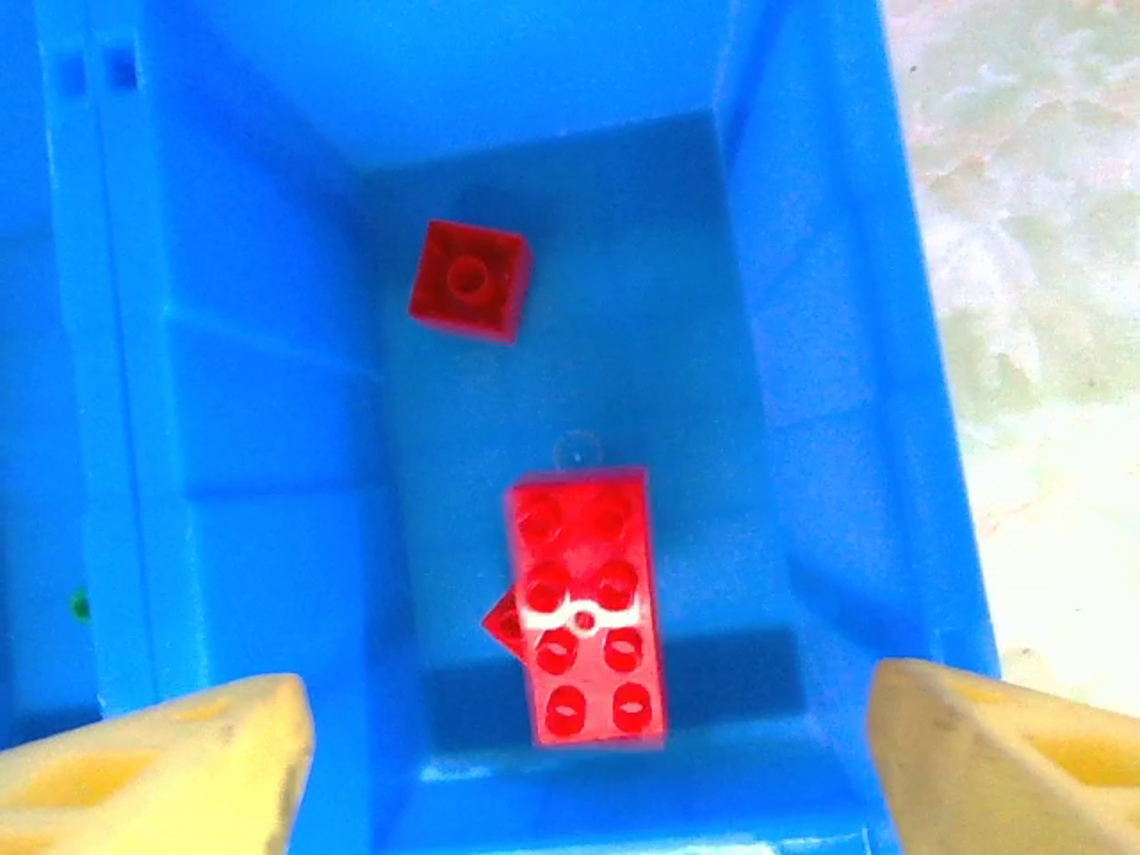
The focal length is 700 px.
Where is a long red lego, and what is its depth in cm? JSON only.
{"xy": [579, 529], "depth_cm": 17.2}
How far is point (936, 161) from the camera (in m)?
0.23
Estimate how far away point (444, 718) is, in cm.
23.4
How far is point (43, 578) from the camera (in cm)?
25.1
